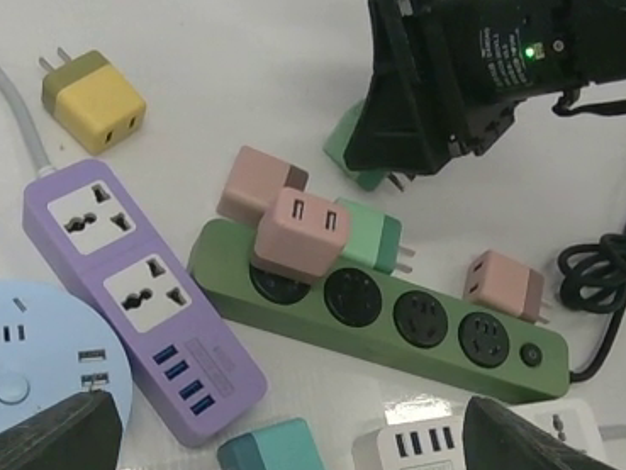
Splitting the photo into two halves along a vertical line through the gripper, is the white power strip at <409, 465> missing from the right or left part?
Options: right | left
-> left
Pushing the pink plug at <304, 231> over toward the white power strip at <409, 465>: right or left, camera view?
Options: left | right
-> right
